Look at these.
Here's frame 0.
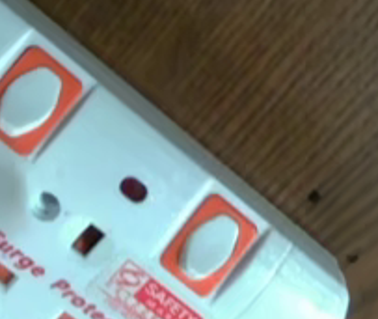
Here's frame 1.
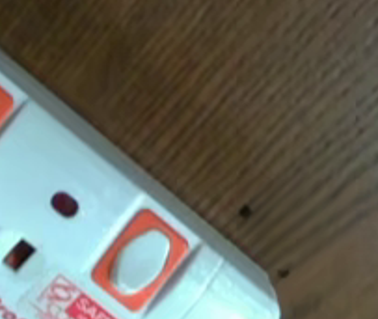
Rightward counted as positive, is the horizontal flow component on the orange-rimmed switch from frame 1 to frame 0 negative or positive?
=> positive
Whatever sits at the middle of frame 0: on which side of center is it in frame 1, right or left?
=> left
